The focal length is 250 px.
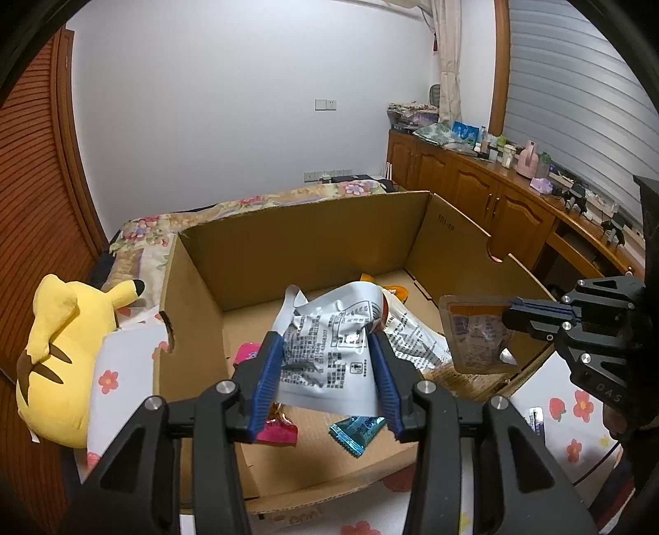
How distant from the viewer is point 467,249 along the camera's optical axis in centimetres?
25.6

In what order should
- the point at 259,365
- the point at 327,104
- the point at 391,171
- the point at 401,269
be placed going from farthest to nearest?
the point at 391,171 → the point at 327,104 → the point at 401,269 → the point at 259,365

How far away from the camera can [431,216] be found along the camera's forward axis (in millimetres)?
301

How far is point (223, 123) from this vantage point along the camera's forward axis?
4.788ft

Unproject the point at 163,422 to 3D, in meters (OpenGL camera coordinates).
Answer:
(-0.049, -0.045, -0.054)

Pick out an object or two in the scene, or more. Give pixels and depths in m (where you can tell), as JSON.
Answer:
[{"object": "crumpled white snack packet", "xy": [330, 350], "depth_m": 0.103}, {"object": "cardboard box", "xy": [305, 247], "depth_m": 0.286}, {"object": "yellow plush toy", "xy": [62, 354]}]

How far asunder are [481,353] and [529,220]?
1270 millimetres

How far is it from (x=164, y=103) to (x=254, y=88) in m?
0.655

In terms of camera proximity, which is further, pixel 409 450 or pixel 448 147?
pixel 448 147

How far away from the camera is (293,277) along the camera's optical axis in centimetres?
30.5

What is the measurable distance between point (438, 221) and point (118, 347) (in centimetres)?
45.3

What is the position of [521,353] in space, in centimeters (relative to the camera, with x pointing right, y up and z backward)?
(19.7, -8.1, -19.2)

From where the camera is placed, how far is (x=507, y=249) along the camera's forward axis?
116.6cm

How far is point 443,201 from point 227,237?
25.1 centimetres

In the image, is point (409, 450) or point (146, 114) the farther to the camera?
point (146, 114)

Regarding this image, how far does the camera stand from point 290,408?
0.704 feet

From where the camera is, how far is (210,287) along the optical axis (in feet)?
0.884

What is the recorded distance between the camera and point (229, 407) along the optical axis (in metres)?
0.068
